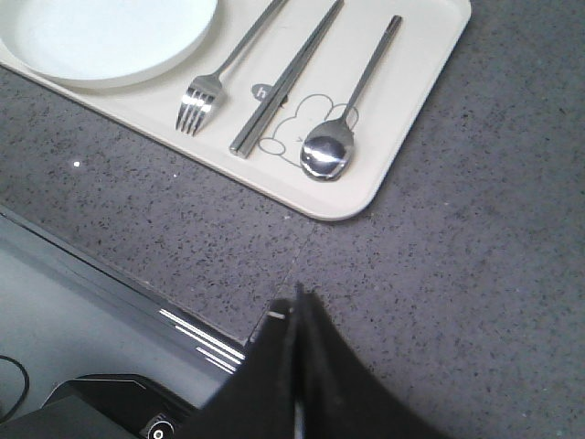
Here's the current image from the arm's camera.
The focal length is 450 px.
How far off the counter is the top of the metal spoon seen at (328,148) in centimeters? 1.6 cm
